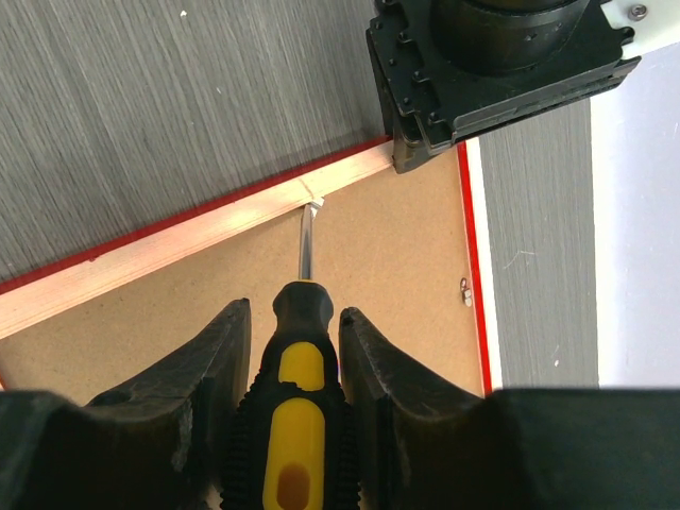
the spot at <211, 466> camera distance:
9.0 centimeters
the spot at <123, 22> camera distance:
19.1 centimeters
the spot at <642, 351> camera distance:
60.9 centimeters
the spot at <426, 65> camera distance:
19.8 centimeters
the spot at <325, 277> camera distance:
27.8 centimeters
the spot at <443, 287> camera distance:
35.8 centimeters
